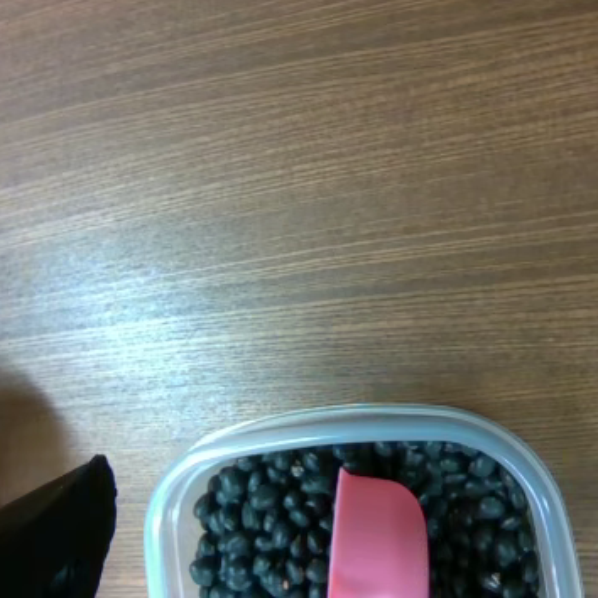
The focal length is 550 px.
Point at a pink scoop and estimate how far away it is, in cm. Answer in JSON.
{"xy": [380, 536], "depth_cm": 19.3}
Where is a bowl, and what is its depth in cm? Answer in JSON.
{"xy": [365, 421], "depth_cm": 19.7}
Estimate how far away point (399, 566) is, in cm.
18.7
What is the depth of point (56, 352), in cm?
31.7
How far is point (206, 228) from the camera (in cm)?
29.5
